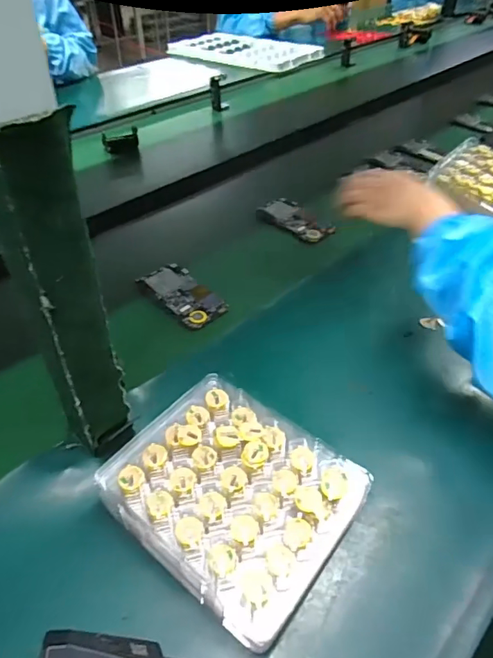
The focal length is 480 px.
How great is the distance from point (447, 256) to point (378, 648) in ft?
1.149

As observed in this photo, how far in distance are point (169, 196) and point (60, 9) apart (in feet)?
2.121

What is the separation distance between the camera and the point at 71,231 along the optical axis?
0.292 meters

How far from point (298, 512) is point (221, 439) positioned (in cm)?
8.5

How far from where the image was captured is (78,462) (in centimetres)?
43.4

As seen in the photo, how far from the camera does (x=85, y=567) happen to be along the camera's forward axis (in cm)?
38.6

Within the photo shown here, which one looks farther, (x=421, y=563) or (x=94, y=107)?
(x=94, y=107)

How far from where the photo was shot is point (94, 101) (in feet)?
3.877

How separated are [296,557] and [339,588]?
67 millimetres

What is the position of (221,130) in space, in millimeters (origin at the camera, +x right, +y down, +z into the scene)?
(-55, -441, 1057)

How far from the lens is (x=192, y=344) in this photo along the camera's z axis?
1.802 feet

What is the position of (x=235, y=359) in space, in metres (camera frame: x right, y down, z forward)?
(-0.013, 0.034, 0.537)

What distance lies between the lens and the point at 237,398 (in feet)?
1.463

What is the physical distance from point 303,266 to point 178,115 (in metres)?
0.515

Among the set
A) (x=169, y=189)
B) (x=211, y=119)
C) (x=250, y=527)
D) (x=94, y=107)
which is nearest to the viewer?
(x=250, y=527)

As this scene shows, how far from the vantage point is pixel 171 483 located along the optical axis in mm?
372

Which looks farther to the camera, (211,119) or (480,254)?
(211,119)

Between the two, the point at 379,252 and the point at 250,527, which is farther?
the point at 379,252

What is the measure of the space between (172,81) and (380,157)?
2.035 feet

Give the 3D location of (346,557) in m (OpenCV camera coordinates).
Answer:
(0.083, 0.189, 0.393)

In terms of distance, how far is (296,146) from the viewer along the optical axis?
0.925 meters

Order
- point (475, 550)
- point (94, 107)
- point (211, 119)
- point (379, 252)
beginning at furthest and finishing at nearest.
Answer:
point (94, 107)
point (211, 119)
point (379, 252)
point (475, 550)

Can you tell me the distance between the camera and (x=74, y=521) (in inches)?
15.91
